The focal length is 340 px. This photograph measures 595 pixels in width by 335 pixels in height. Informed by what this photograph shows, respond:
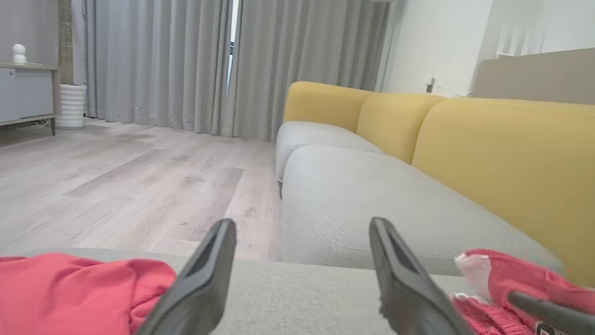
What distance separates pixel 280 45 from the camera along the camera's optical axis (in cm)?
353.4

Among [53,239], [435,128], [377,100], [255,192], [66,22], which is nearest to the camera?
[53,239]

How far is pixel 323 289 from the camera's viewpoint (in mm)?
385

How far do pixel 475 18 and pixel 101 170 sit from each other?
7.255 ft

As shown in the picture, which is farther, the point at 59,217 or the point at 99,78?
the point at 99,78

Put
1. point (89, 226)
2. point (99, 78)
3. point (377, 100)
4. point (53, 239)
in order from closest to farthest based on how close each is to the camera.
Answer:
point (53, 239) < point (89, 226) < point (377, 100) < point (99, 78)

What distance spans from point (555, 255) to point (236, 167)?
1962mm

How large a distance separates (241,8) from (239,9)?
2.1cm

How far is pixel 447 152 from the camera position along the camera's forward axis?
1370 millimetres

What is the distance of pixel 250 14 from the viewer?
136.36 inches

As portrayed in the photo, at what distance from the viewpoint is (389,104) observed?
2125 mm

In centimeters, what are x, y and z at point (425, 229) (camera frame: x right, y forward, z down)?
(26.5, 69.6, 12.9)

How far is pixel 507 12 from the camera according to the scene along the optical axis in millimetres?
1772

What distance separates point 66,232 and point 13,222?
20.6 cm

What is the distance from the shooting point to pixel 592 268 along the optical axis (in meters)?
0.674

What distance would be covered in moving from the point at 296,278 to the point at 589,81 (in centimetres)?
128.8

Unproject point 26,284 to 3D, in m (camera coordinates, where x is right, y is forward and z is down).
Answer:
(-0.193, 0.233, 0.083)

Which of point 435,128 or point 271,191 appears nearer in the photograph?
point 435,128

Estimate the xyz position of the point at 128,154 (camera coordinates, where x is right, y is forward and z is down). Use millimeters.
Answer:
(-1146, 2340, -83)

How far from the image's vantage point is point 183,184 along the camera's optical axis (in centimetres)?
187.3

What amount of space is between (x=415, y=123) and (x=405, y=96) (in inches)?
13.05

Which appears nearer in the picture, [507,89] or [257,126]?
[507,89]

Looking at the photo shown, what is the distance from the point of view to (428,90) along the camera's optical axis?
2349mm
